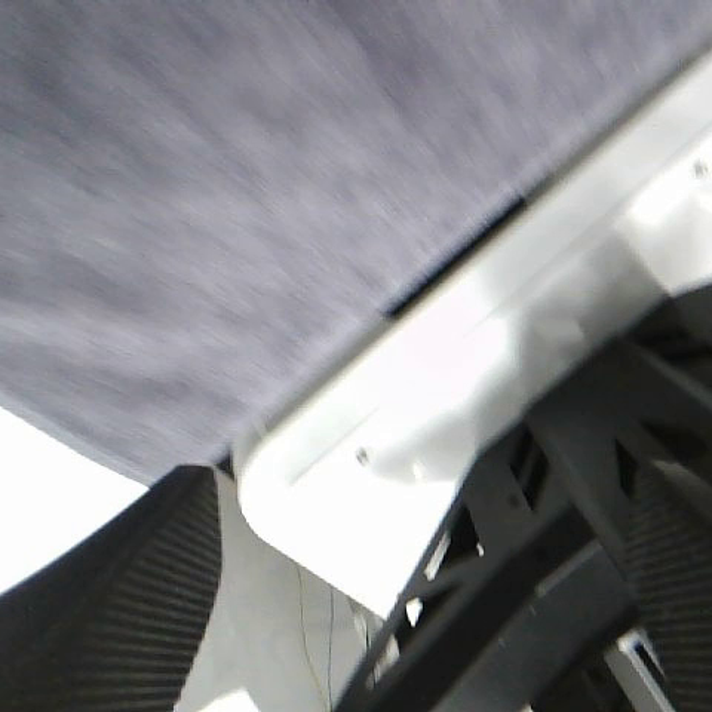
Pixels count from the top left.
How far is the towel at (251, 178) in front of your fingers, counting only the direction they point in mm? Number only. 89
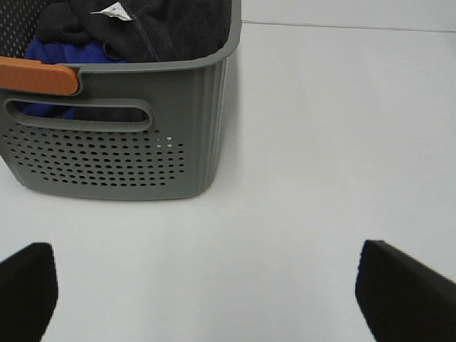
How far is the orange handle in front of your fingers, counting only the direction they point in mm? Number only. 186
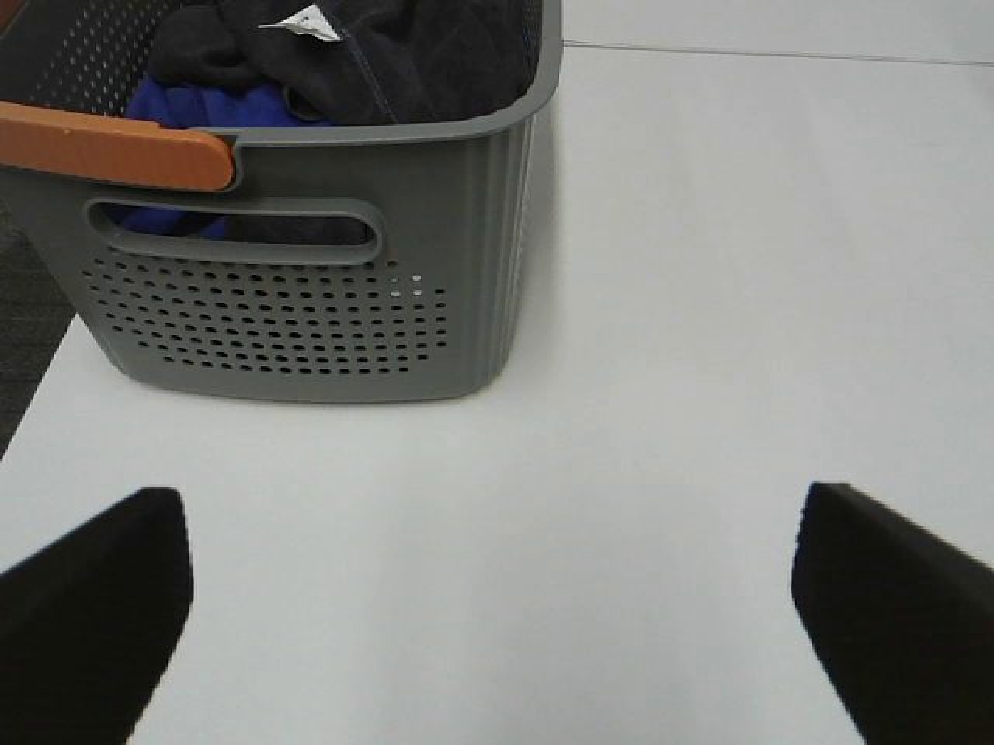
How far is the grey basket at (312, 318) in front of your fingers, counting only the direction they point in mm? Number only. 242
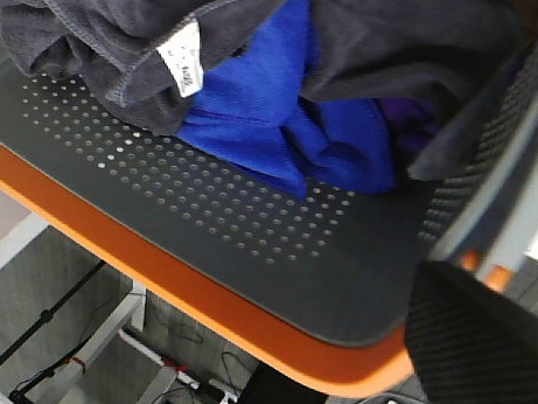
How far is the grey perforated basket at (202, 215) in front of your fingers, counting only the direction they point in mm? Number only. 237
